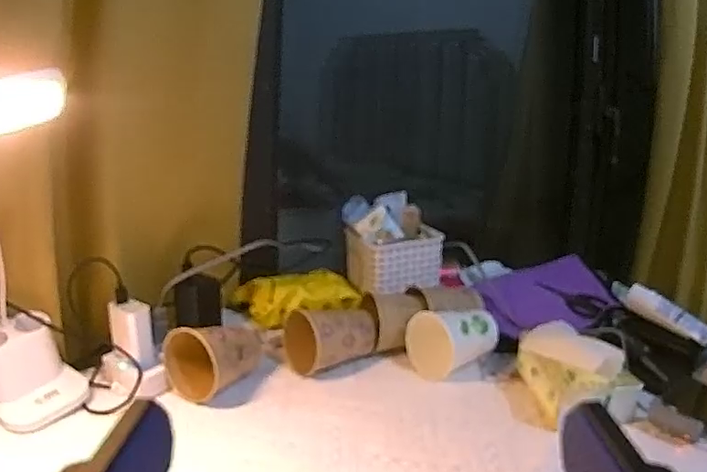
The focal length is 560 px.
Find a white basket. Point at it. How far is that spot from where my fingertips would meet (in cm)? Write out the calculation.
Where the fingertips would meet: pixel (360, 408), depth ≈ 13.1 cm
White basket: pixel (395, 266), depth ≈ 67.2 cm
Forward = object depth − fingertip depth = 67.2 − 13.1 = 54.1 cm
Right of the fingertips ≈ 4.1 cm
Down from the fingertips ≈ -3.0 cm
Total distance = √(forward² + right² + down²) = √(54.1² + 4.1² + (-3.0)²) = 54.3 cm
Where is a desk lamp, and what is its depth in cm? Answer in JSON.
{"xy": [29, 386], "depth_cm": 47.3}
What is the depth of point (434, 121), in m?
0.945
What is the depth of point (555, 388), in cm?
48.6
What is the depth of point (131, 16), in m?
0.476
